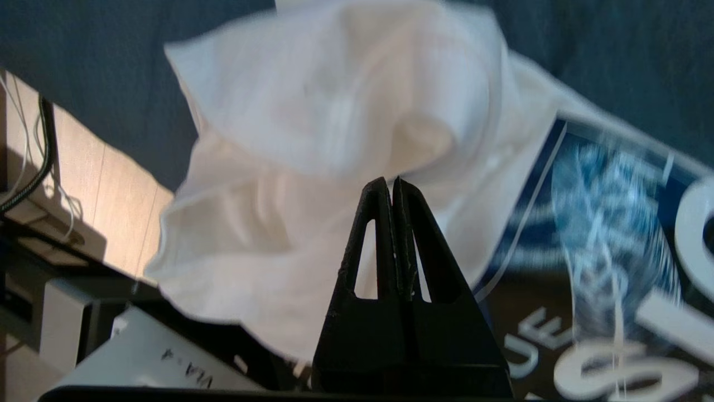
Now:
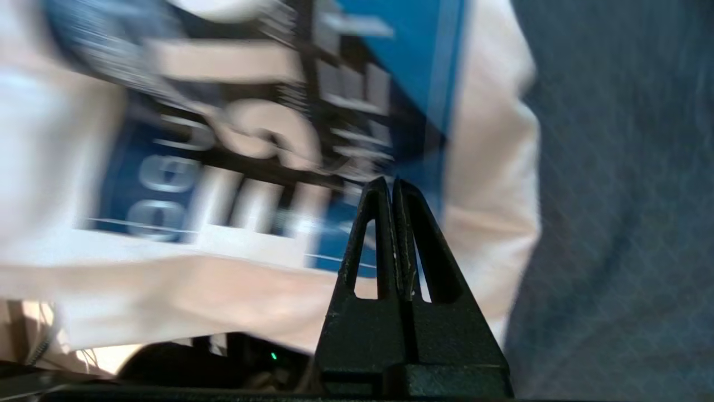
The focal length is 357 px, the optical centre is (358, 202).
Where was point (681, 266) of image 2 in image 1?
out of view
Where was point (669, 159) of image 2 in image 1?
out of view
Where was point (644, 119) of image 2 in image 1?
out of view
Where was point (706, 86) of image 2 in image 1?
out of view
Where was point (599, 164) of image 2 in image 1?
out of view
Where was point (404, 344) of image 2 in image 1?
on the gripper
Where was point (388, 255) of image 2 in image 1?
on the gripper
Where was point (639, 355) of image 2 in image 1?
out of view
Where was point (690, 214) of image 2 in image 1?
out of view
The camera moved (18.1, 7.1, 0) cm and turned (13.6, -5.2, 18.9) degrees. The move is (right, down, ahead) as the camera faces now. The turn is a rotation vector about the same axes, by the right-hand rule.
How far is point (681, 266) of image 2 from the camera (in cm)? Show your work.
Match in image 1: out of view, so can't triangulate
Depth by eye ~ 12.1 cm
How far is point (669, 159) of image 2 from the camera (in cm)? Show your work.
Match in image 1: out of view, so can't triangulate
Depth by eye ~ 11.4 cm
